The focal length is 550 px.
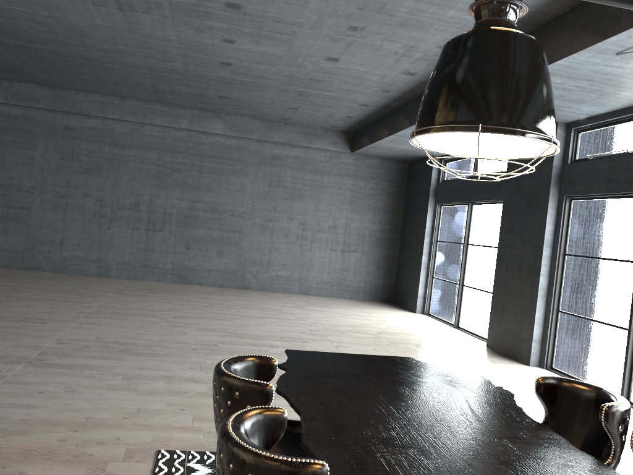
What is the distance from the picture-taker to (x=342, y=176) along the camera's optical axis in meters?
14.4

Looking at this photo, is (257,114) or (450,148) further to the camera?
(257,114)

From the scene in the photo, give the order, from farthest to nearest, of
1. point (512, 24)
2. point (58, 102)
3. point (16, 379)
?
point (58, 102) > point (16, 379) > point (512, 24)

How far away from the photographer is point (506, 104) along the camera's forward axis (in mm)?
2076

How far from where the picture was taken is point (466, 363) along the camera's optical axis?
821 centimetres

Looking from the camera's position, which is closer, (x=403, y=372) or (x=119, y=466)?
(x=403, y=372)

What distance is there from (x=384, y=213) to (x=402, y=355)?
6847 mm

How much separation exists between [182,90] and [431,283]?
23.5 ft

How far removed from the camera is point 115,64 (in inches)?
397

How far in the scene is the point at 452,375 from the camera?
11.3 ft

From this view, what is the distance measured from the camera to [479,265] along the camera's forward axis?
1098 centimetres

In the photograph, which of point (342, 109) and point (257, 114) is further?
point (257, 114)

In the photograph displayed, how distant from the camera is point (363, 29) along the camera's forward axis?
7000 millimetres

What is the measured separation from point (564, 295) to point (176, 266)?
900 cm

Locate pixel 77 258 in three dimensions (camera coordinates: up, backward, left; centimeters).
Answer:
(-63, -1320, 575)

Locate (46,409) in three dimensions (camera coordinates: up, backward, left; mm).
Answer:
(-1470, -4551, 2240)

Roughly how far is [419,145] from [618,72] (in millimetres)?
4854

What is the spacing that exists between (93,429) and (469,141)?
11.6 ft

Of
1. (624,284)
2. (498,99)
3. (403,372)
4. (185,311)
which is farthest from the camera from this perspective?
(185,311)

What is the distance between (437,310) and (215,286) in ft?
18.1

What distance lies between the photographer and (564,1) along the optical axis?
18.4ft

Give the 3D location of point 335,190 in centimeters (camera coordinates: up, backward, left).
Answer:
(110, -1439, -49)

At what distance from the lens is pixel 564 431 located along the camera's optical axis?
2.87 meters
